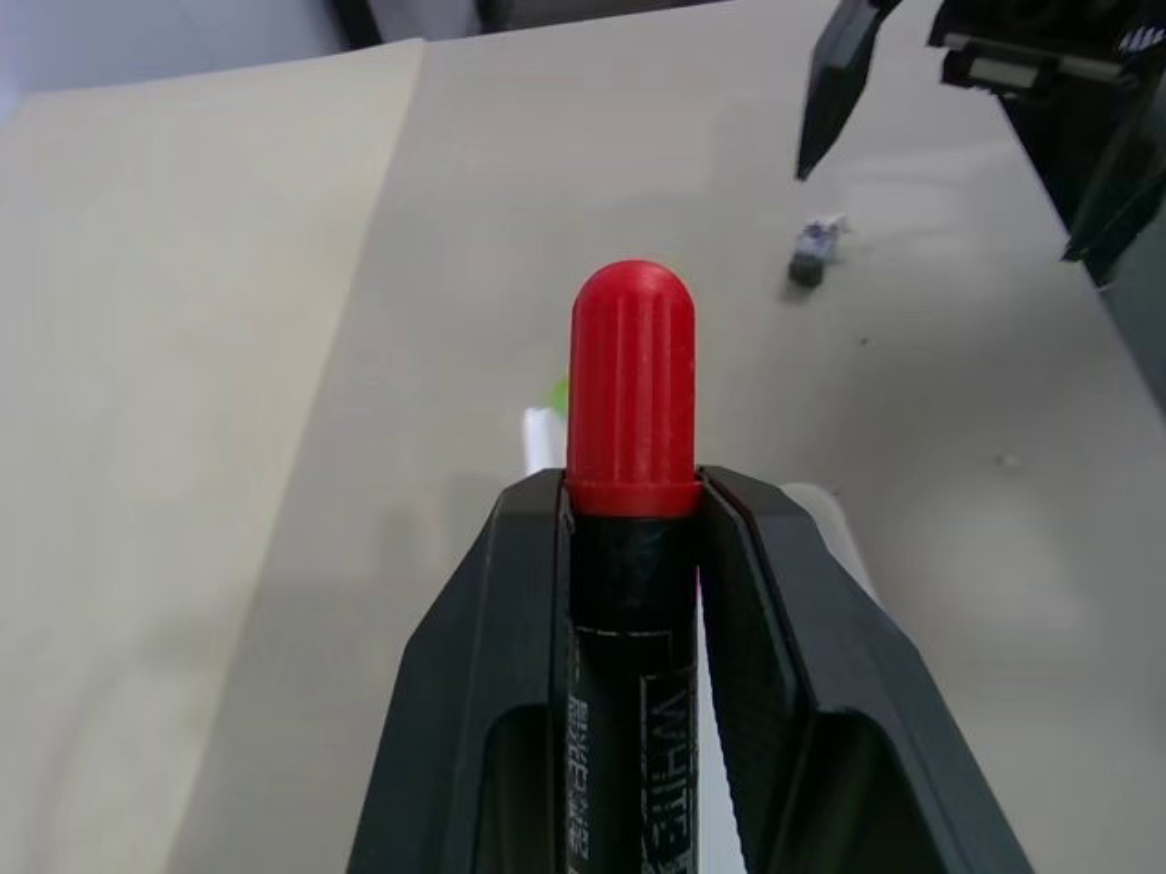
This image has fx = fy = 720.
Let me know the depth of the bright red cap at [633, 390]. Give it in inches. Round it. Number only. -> 4
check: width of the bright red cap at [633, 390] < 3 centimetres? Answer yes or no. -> yes
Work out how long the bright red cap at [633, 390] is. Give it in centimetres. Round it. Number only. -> 3
